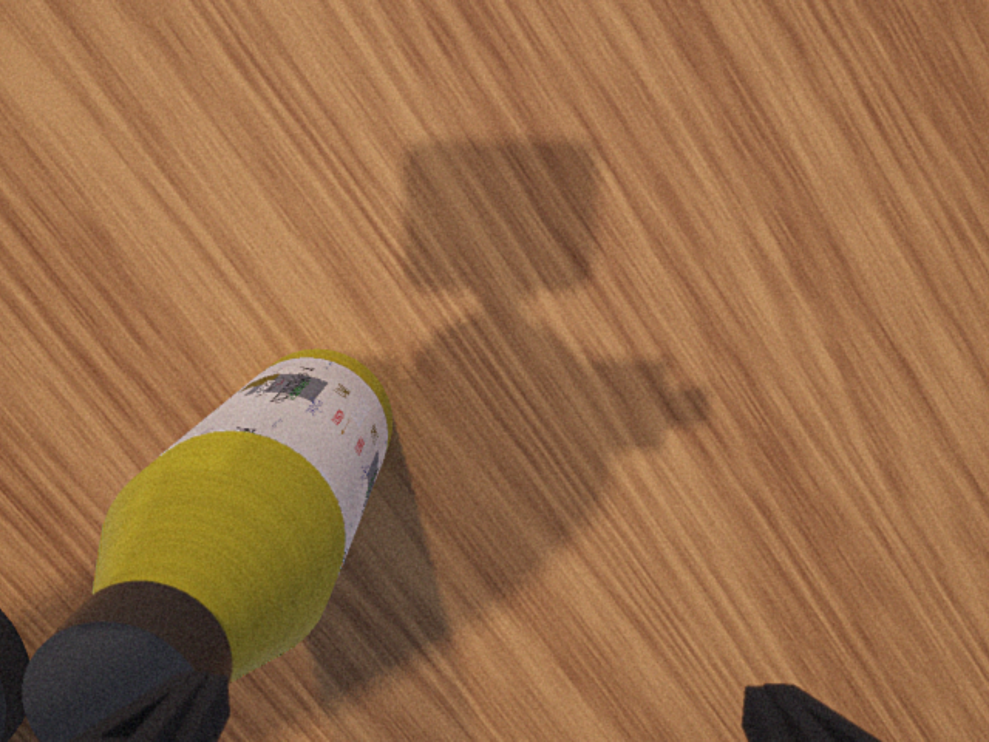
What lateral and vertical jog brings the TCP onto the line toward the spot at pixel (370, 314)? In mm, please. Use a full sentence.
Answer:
The in-plane displacement between the gripper axis and the spot at pixel (370, 314) amounts to 40 mm left and 11 mm up.
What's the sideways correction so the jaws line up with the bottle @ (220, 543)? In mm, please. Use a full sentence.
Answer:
The arm's lateral step to align the jaws with the bottle @ (220, 543) is 51 mm left.
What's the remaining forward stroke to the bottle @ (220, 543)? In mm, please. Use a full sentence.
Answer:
The fingertips would draw level with the bottle @ (220, 543) after a forward move of 64 mm.
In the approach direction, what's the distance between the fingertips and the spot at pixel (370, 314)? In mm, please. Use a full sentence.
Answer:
Measured along the approach axis, the fingertips are short of the spot at pixel (370, 314) by 192 mm.
